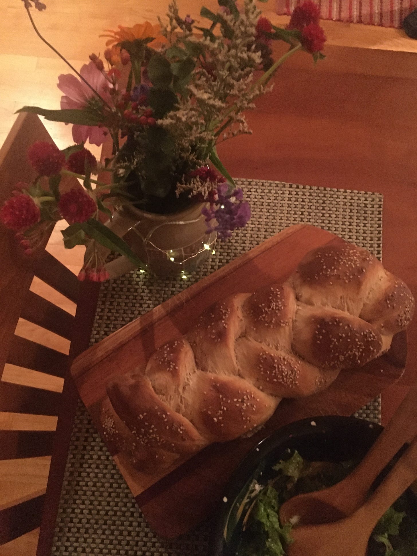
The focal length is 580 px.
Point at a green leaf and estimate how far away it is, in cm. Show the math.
Pixel: (68, 115)
Edges: (16, 110), (104, 119)
Span in pixels = √((104 - 16)² + (119 - 110)²) = 88 px
Actual span ≈ 7.5 cm
Distance = focal length · actual span / span in pixels = 580 · 7.5 / 88 = 49.4 cm
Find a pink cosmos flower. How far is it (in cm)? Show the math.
Pixel: (80, 99)
Edges: (82, 67), (89, 141)
Span in pixels = √((89 - 82)² + (141 - 67)²) = 74 px
Actual span ≈ 6.5 cm
Distance = focal length · actual span / span in pixels = 580 · 6.5 / 74 = 50.9 cm
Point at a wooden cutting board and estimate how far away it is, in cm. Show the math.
Pixel: (180, 316)
Edges: (124, 477), (341, 241)
Span in pixels = √((341 - 124)² + (477 - 241)²) = 321 px
Actual span ≈ 38.4 cm
Distance = focal length · actual span / span in pixels = 580 · 38.4 / 321 = 69.4 cm
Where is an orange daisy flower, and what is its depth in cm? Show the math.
Pixel: (136, 34)
Edges: (99, 35), (163, 35)
Span in pixels = 163 - 99 = 64 px
Actual span ≈ 5.2 cm
Distance = focal length · actual span / span in pixels = 580 · 5.2 / 64 = 47.1 cm
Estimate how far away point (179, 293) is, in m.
0.73
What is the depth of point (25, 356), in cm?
70.1
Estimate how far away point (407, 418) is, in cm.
54.4
